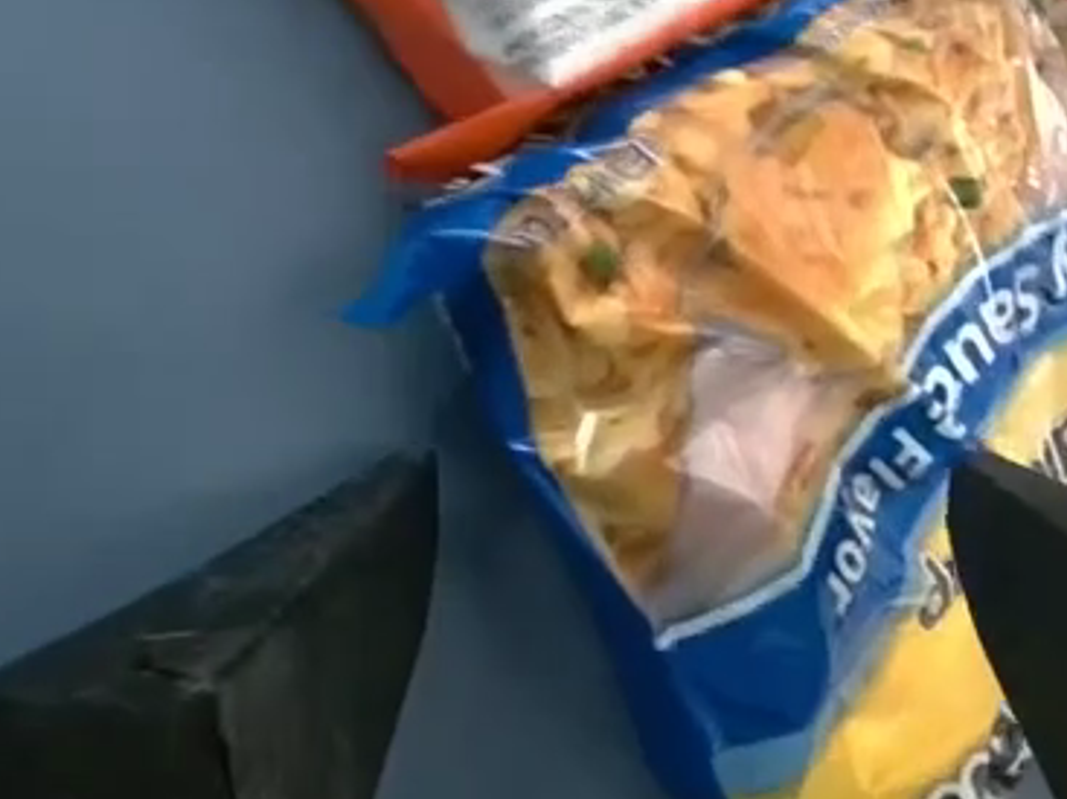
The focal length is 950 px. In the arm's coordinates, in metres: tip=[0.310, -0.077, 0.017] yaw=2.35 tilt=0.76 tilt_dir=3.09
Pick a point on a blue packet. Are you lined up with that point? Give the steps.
Blue packet: pixel (841, 376)
Spot straight below the gripper: (699, 489)
Gap right in the image ≈ 0.013 m
Gap up in the image ≈ 0.014 m
Image right, in the arm's axes = (cos(yaw), sin(yaw)) = (cos(2.35), sin(2.35)) = (-0.703, 0.711)
Image up, in the arm's axes = (-sin(yaw), cos(yaw)) = (-0.711, -0.703)
Move = gap right * image right + gap up * image up = 0.013 * (-0.703, 0.711) + 0.014 * (-0.711, -0.703) = (-0.019, -0.001) m
Goal = tip + move = (0.310, -0.077) + (-0.019, -0.001) = (0.291, -0.078) m
Distance to move = sqrt((-0.019)^2 + (-0.001)^2) = 0.019 m
Lined up (within 0.02 m)? 0.019 < 0.02, so yes
